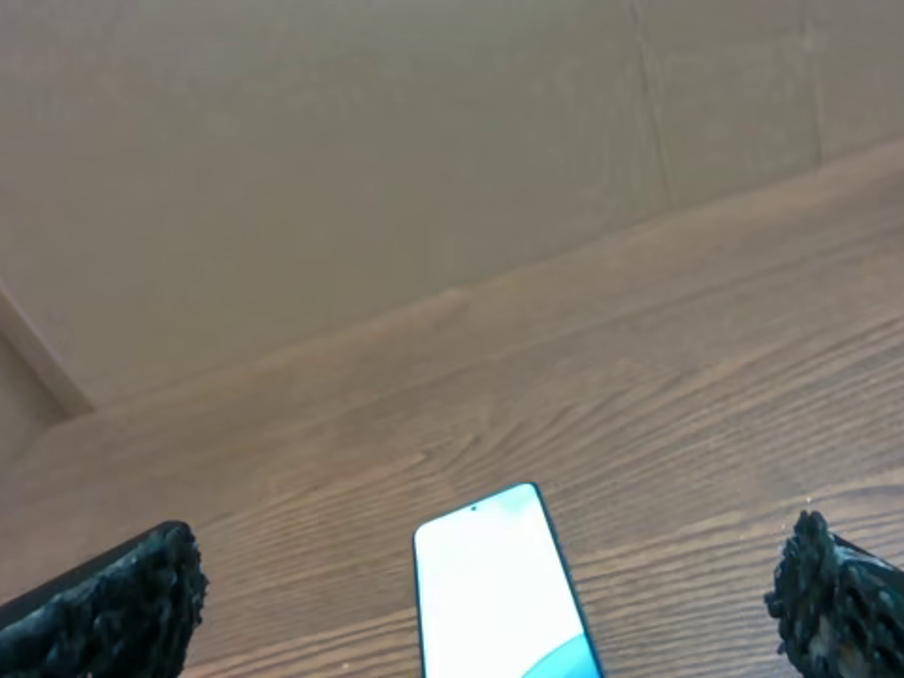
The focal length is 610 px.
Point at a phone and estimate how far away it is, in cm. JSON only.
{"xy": [501, 613], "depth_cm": 27.5}
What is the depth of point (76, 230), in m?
0.59
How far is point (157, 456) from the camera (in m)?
0.54
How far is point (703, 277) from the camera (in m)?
0.48
